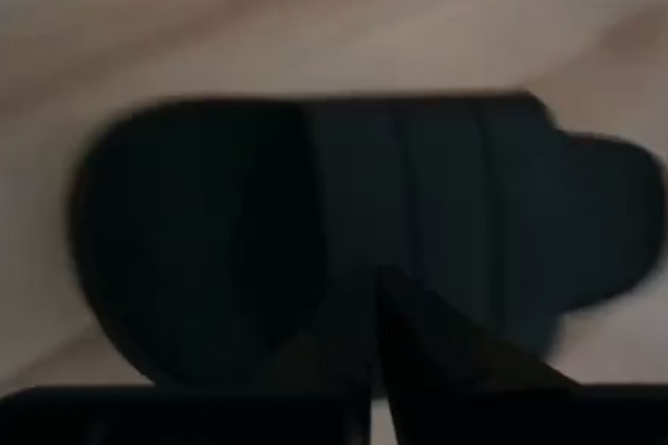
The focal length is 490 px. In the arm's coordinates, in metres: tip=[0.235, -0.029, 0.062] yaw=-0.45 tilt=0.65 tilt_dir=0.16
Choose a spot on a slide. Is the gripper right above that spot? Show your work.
Slide: pixel (371, 230)
Where the gripper would land: (299, 270)
Gap right in the image ≈ 0.020 m
Gap up in the image ≈ 0.011 m
Image right, in the arm's axes = (cos(yaw), sin(yaw)) = (cos(-0.45), sin(-0.45)) = (0.900, -0.435)
Image up, in the arm's axes = (-sin(yaw), cos(yaw)) = (0.435, 0.900)
Move = gap right · image right + gap up · image up = 0.020 · (0.900, -0.435) + 0.011 · (0.435, 0.900) = (0.023, 0.001) m
Target = tip + move = (0.235, -0.029) + (0.023, 0.001) = (0.258, -0.028) m
Distance to move = √(0.023² + 0.001²) = 0.023 m
Lined up (within 0.02 m)? 0.023 ≥ 0.02, so no
